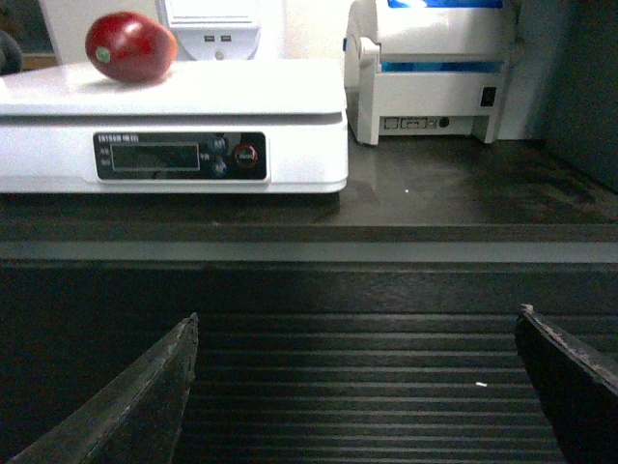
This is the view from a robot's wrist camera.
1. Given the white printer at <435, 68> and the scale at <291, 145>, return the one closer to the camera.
the scale
